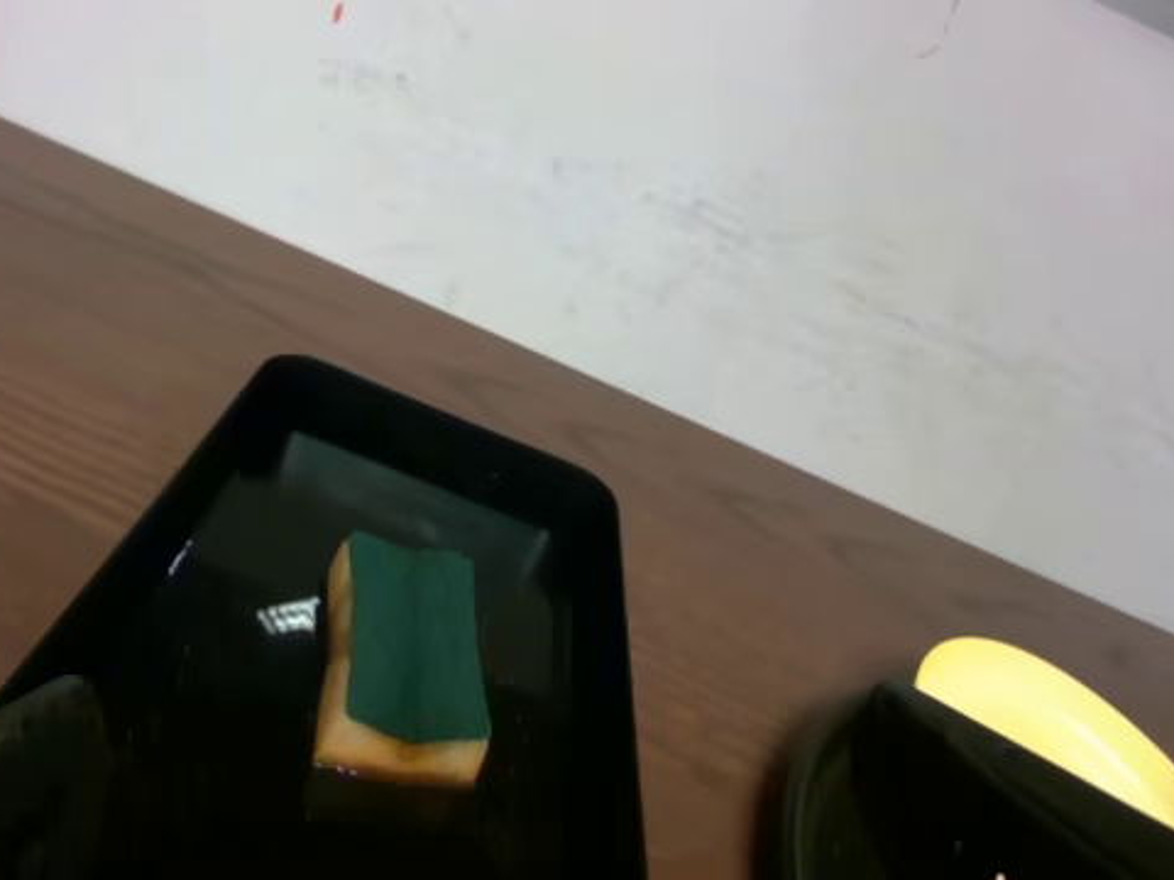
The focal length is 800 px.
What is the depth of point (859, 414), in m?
0.609
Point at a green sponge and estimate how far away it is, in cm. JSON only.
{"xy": [417, 693], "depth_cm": 26.6}
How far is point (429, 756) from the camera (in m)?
0.258
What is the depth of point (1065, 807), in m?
0.064
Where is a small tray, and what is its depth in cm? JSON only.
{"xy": [189, 631], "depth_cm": 29.0}
